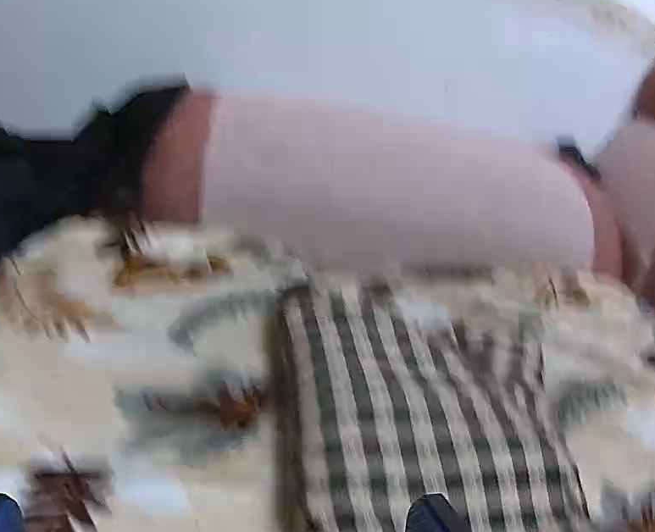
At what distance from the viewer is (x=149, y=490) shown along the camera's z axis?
29.7 cm

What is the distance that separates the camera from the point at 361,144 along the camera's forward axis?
748mm

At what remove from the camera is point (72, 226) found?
1.892 feet

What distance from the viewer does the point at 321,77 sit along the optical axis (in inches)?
36.58

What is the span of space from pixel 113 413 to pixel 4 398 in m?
0.089

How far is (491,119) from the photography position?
99.6 centimetres

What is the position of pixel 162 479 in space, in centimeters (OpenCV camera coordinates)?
(-10.5, 13.9, 30.8)

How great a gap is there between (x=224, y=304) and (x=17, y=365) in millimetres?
241

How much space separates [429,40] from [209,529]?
3.015 ft

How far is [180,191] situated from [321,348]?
0.369 metres

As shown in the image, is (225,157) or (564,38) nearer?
(225,157)

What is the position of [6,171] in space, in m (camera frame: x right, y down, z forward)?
(-0.353, -0.121, 0.506)

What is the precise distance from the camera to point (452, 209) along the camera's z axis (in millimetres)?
749

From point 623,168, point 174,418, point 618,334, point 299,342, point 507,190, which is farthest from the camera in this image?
point 623,168

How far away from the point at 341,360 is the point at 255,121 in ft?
1.484

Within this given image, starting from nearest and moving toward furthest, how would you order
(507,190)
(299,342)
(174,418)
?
1. (174,418)
2. (299,342)
3. (507,190)

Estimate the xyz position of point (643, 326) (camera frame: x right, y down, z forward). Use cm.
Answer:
(47.9, 6.5, 67.7)

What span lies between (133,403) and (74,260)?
9.95 inches

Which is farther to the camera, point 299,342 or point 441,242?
point 441,242

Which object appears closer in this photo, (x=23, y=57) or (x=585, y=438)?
(x=585, y=438)

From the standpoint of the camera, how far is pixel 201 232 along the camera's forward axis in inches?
26.14

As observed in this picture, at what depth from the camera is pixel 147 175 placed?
2.257ft

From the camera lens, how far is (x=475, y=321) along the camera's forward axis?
2.089 ft
